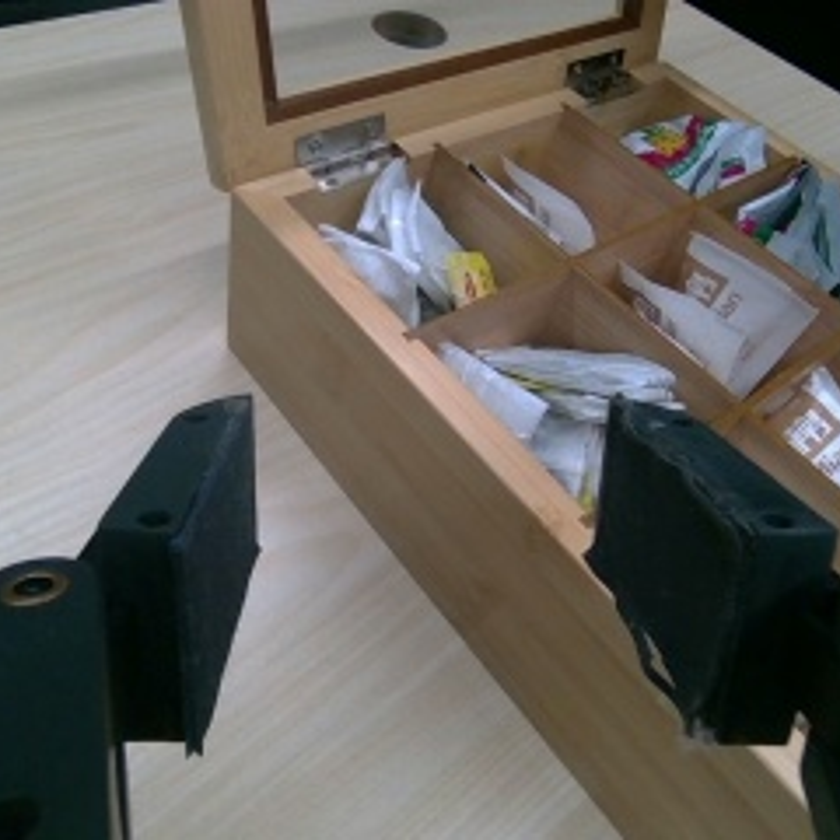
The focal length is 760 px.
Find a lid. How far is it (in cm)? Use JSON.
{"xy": [271, 61], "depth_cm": 23.4}
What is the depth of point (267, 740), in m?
0.214
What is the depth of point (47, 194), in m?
0.340
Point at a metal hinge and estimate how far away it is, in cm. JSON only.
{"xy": [344, 152], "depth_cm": 26.3}
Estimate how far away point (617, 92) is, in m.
0.330
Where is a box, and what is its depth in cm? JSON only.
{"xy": [540, 99], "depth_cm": 30.7}
